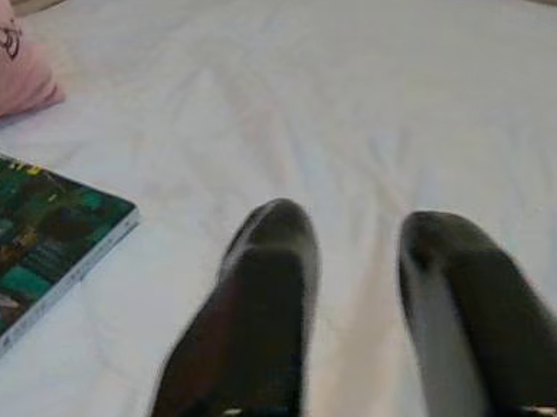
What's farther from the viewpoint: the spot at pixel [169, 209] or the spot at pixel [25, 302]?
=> spot at pixel [169, 209]
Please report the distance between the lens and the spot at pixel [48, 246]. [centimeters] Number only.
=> 30.8
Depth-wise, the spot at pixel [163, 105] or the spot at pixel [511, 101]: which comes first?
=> spot at pixel [163, 105]
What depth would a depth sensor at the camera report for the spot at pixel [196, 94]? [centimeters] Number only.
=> 51.5
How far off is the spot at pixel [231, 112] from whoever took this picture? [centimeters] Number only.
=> 49.0
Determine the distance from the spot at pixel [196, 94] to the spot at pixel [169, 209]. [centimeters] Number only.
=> 18.5
